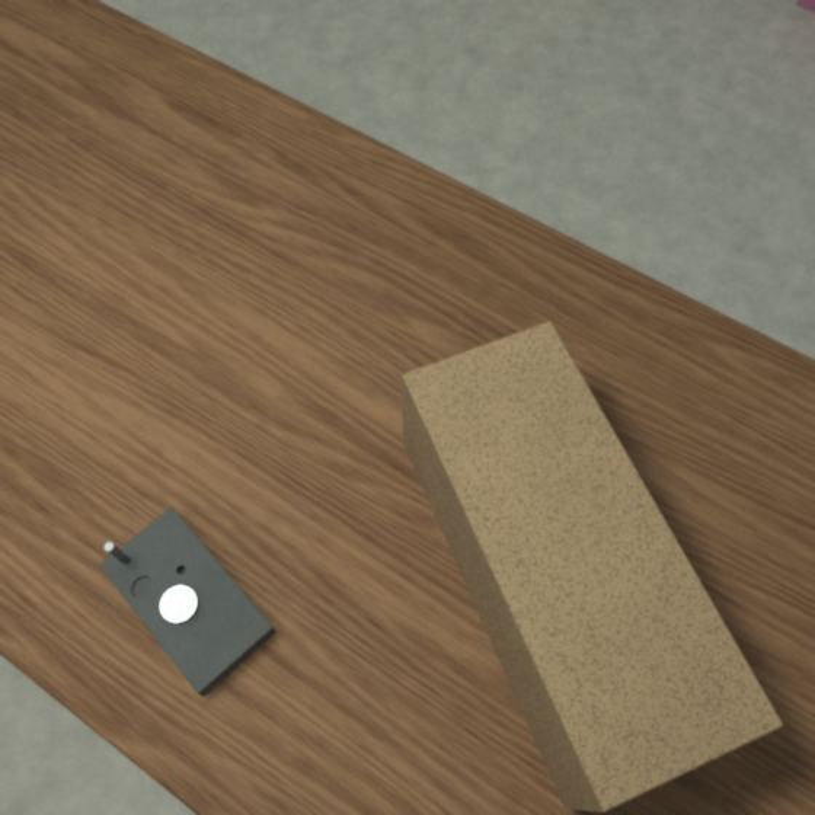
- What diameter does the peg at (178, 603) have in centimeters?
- 2.3 centimetres.
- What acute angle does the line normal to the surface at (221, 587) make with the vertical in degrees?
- 0 deg.
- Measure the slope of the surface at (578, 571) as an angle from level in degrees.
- 0 deg.
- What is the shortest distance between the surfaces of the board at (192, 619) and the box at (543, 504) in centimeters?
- 12.8 centimetres.
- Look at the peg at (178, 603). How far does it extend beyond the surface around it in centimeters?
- 0.7 centimetres.
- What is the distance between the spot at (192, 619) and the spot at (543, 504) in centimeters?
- 23.8 centimetres.
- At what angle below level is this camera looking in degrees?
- 64 deg.
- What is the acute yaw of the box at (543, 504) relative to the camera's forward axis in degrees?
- 22 deg.
